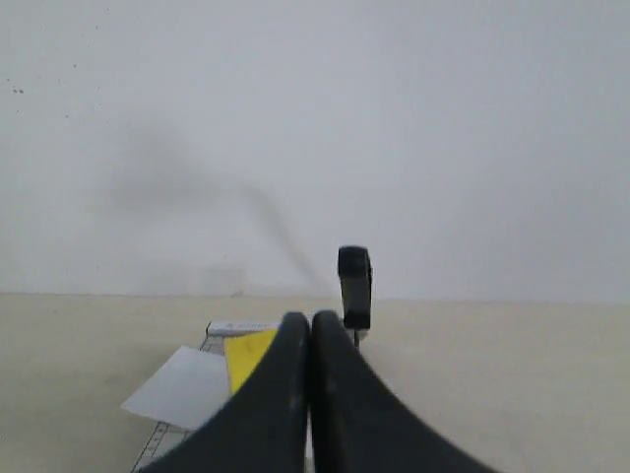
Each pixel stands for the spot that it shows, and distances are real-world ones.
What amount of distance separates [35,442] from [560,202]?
0.646 meters

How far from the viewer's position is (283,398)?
0.078 meters

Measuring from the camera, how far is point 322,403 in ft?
0.283

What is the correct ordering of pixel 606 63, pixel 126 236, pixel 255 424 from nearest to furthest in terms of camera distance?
pixel 255 424 < pixel 606 63 < pixel 126 236

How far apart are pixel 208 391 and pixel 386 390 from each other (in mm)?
445

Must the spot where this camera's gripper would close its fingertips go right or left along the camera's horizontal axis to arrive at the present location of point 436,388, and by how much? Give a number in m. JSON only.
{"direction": "right", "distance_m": 0.133}

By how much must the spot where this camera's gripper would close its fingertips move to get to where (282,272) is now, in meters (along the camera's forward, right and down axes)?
(0.591, -0.046, 0.052)

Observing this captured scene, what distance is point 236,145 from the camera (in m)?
0.649

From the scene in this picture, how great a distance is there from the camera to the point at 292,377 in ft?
0.281

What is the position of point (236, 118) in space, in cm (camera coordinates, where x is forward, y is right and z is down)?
(63.5, -10.1, -12.7)

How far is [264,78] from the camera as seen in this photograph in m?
0.611

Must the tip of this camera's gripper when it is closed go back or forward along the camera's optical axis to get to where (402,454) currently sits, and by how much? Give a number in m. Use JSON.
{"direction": "back", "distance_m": 0.057}

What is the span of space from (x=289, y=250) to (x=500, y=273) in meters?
0.291

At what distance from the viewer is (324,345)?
0.320 feet

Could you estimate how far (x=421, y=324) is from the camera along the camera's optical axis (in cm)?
64.4

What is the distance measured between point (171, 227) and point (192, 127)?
0.507 feet

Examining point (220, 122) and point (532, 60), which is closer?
point (532, 60)

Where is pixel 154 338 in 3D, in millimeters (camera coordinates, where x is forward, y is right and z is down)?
(652, -214, 164)

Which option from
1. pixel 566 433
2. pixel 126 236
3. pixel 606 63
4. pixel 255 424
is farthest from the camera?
pixel 126 236

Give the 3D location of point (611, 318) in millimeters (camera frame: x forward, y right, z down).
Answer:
(631, 384, 133)

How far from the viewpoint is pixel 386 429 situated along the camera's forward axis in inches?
2.76

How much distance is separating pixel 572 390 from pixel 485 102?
0.331m

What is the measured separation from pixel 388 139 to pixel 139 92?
1.087 ft

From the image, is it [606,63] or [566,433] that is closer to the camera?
[566,433]

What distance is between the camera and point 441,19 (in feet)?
1.829

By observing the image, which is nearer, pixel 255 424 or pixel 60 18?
pixel 255 424

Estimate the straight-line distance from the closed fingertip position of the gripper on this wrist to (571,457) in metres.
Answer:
0.426
